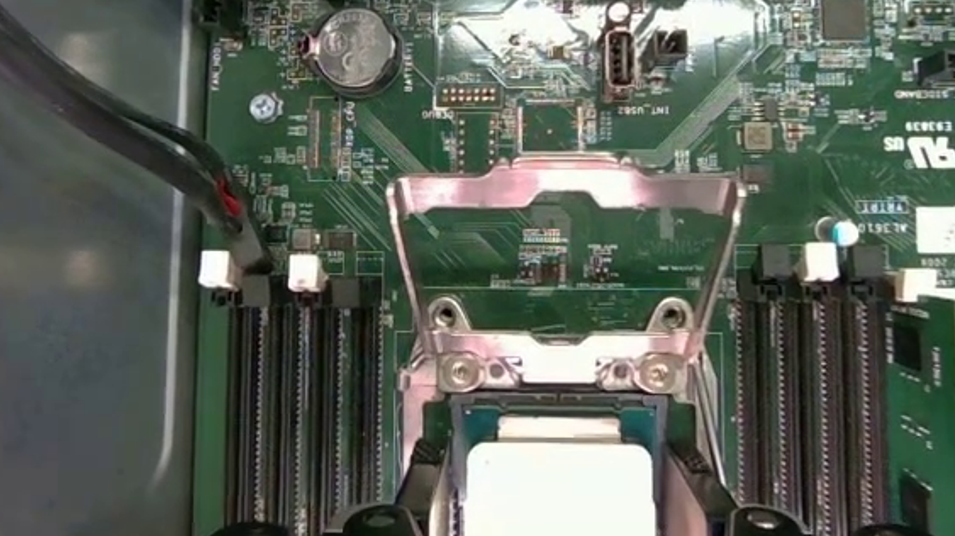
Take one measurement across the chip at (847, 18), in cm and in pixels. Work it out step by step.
Actual span ≈ 1.1 cm
Edges: (821, 18), (865, 18)
Apparent span = 865 − 821 = 44 px
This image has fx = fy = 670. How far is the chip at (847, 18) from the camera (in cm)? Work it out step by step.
Depth = focal length × actual span / apparent span = 670 × 1.1 / 44 = 16.8 cm
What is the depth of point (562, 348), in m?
0.159
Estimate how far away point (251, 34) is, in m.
0.174
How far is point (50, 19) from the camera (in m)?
0.122
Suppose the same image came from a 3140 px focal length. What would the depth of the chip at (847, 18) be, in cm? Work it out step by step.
Depth = focal length × actual span / apparent span = 3140 × 1.1 / 44 = 78.5 cm
